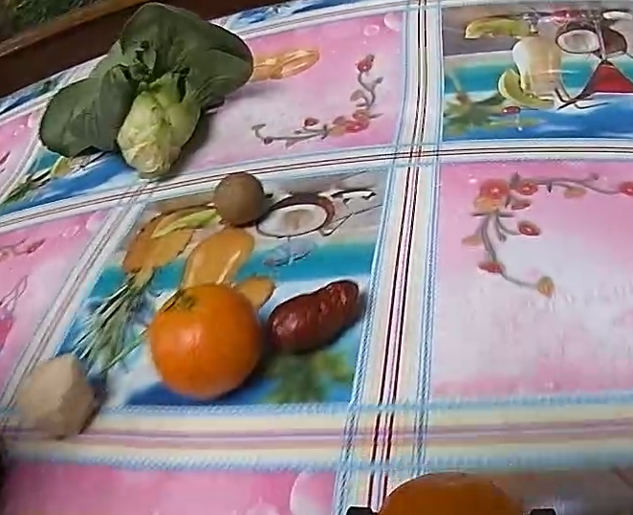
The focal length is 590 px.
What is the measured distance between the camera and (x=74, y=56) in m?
1.215

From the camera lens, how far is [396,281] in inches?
7.92

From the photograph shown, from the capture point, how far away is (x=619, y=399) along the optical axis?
0.142 meters

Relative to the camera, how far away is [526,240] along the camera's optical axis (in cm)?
20.3

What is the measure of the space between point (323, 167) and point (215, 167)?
62 mm

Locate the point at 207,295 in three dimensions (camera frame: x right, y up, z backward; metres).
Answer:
(-0.032, -0.010, -0.173)

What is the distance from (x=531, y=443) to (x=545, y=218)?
10.1 cm

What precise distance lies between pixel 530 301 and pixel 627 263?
0.041 metres

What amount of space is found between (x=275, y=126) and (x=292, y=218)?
96 mm

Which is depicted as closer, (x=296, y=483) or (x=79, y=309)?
(x=296, y=483)

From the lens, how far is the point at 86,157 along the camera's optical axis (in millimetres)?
372

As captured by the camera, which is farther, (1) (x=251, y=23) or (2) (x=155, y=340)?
(1) (x=251, y=23)

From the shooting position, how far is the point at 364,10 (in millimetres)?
360

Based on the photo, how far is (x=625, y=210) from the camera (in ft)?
0.674

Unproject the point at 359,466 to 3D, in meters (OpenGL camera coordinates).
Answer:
(0.010, -0.055, -0.148)

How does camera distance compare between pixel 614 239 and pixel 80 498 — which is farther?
pixel 614 239

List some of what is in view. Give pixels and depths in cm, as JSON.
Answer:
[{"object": "bench", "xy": [622, 441], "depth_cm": 13.2}]

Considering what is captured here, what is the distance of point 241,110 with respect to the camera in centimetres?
34.6
